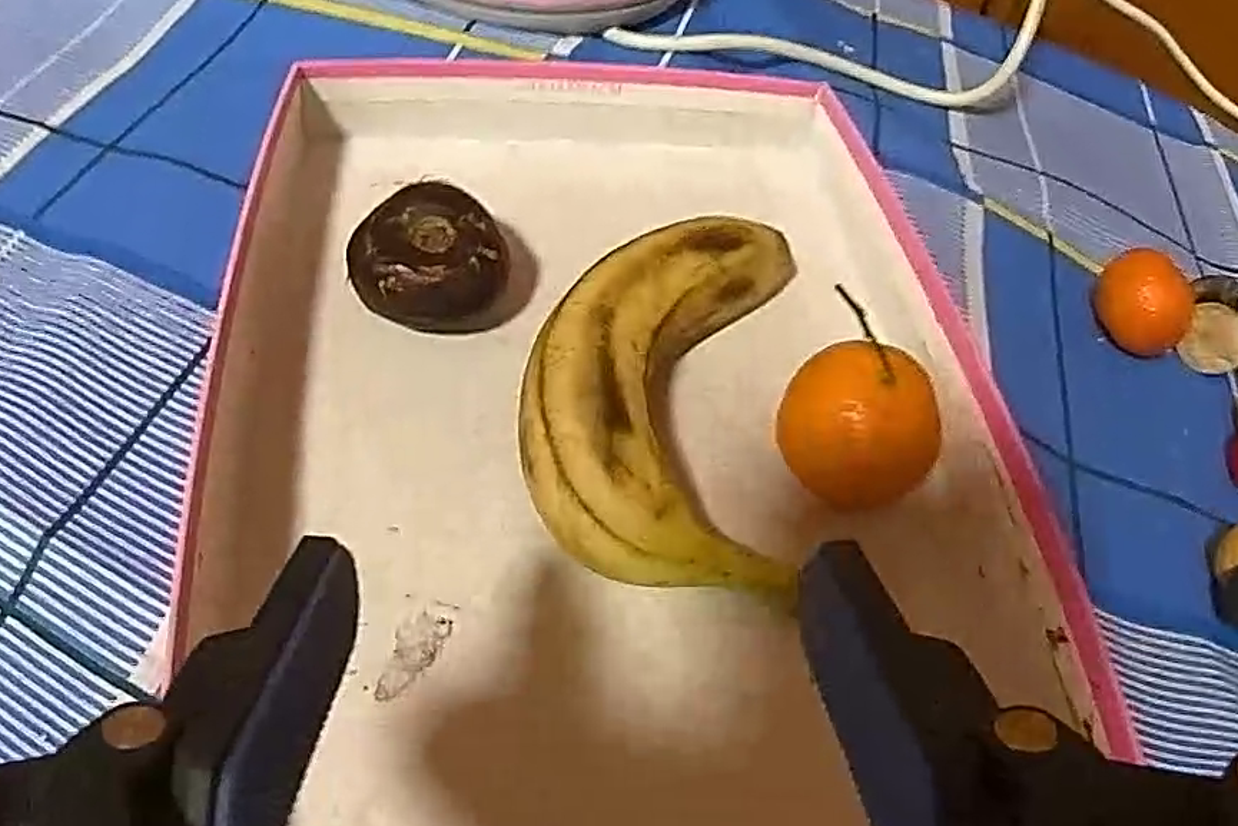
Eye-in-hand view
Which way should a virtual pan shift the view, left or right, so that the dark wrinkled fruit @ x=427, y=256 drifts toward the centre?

Left

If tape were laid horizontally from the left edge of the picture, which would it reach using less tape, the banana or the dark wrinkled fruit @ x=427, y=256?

The dark wrinkled fruit

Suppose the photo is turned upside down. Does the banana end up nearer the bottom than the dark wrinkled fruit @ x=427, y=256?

No

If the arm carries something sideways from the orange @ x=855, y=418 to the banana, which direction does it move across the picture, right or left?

Left

